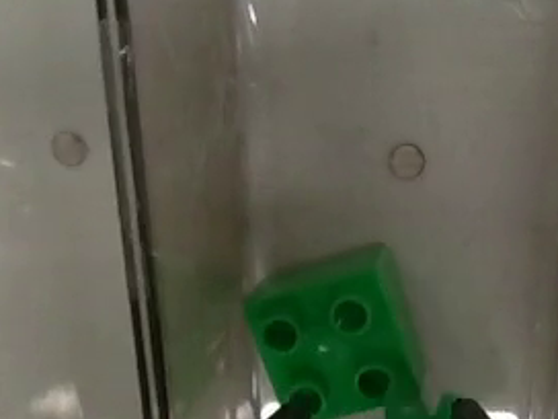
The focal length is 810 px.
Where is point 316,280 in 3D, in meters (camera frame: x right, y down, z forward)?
(0.008, 0.015, 0.175)

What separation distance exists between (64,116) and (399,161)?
0.078 m

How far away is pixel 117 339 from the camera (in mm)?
210

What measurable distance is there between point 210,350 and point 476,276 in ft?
0.207

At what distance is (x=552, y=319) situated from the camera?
18.4 cm

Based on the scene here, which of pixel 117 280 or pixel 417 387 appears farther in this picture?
pixel 117 280

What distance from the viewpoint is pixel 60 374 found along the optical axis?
0.216 meters

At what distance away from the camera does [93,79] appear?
19.7 centimetres

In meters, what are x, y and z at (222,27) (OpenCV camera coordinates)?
(-0.011, -0.039, 0.186)

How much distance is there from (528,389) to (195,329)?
0.083m

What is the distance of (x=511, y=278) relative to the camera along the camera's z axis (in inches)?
7.24

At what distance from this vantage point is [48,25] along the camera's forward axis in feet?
0.644

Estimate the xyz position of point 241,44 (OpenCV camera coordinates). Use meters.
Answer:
(-0.008, -0.036, 0.187)

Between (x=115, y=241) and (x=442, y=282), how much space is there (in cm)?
7.9

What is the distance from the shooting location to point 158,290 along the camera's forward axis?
139 mm

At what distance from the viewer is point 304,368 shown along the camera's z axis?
17.5cm

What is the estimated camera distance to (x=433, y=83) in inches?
7.05

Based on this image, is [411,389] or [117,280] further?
[117,280]

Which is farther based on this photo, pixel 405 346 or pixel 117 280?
pixel 117 280

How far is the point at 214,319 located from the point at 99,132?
5.3 cm

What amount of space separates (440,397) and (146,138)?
0.332 feet
